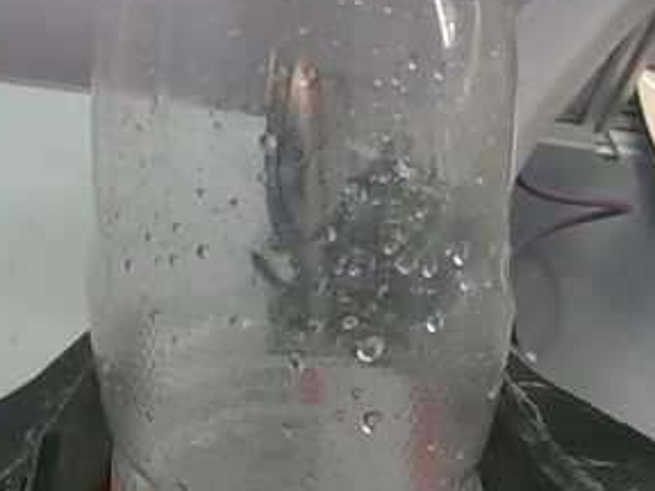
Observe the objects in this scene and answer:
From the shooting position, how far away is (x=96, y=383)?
0.368 ft

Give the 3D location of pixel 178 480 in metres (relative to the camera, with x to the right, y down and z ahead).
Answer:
(-0.017, 0.027, 0.101)

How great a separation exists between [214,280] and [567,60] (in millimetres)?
445

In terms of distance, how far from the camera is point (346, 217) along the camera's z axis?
97mm

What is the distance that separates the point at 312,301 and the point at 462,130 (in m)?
0.026

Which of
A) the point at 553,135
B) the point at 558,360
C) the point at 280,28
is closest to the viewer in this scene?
the point at 280,28

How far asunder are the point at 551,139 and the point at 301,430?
2.626ft

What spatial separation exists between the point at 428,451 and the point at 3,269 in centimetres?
54.5

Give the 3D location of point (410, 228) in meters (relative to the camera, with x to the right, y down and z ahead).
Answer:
(0.009, -0.002, 0.099)

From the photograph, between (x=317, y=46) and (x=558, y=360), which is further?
(x=558, y=360)

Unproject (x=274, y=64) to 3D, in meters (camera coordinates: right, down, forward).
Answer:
(-0.006, -0.019, 0.094)

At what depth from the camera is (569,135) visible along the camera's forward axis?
0.872 metres

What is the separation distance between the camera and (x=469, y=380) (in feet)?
0.353

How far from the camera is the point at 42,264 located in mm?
608

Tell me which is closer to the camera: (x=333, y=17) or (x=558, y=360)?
(x=333, y=17)

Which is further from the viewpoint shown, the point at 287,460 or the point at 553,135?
the point at 553,135

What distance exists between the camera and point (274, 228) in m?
0.096

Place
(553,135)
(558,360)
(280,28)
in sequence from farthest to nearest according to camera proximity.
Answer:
1. (553,135)
2. (558,360)
3. (280,28)

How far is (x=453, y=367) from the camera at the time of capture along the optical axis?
0.105 metres

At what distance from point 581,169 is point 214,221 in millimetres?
784

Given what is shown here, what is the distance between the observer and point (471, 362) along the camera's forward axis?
0.108 meters

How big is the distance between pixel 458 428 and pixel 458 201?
0.089ft

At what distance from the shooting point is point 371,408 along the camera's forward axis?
0.100 meters
